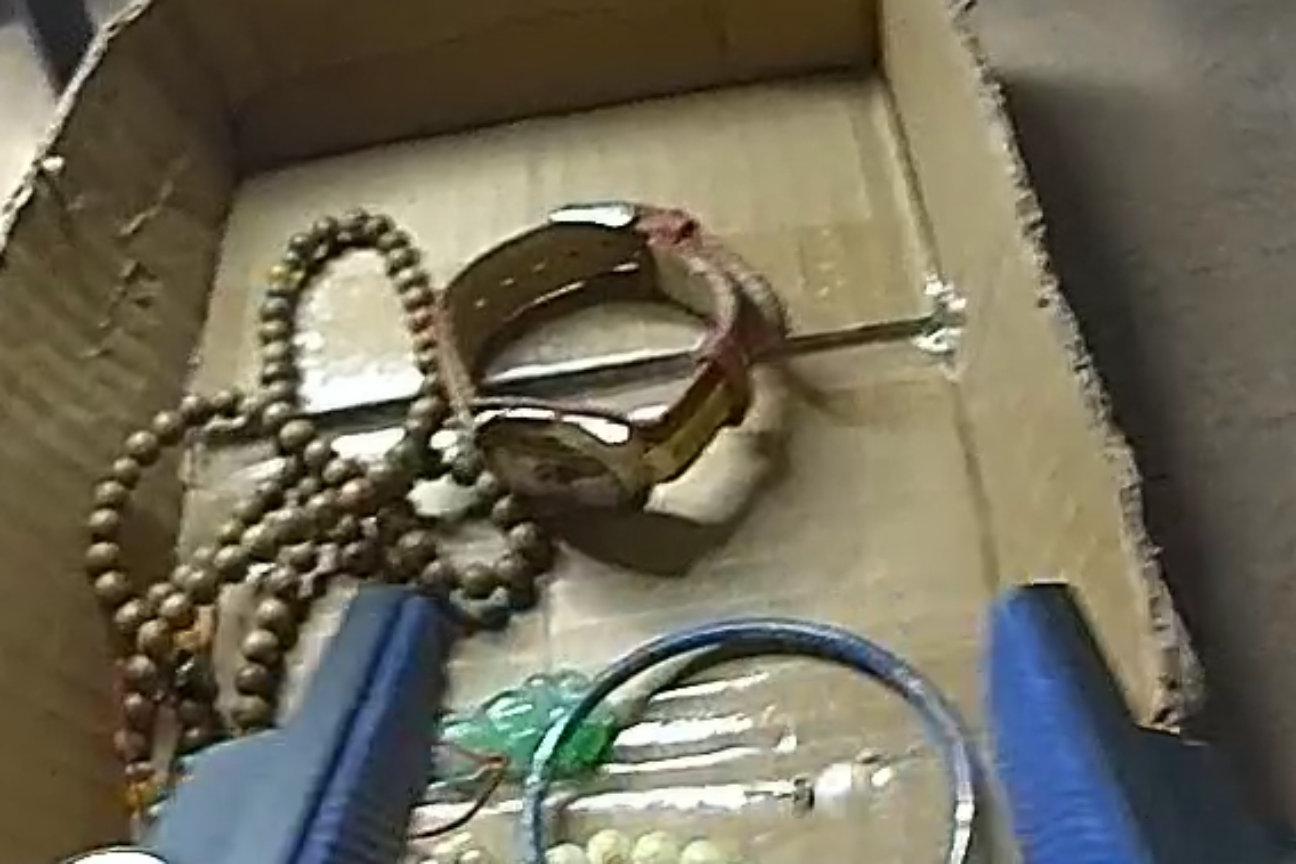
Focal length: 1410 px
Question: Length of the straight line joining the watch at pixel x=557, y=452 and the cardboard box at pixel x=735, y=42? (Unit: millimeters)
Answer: 114 millimetres.

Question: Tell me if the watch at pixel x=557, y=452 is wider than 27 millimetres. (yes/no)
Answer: Yes.

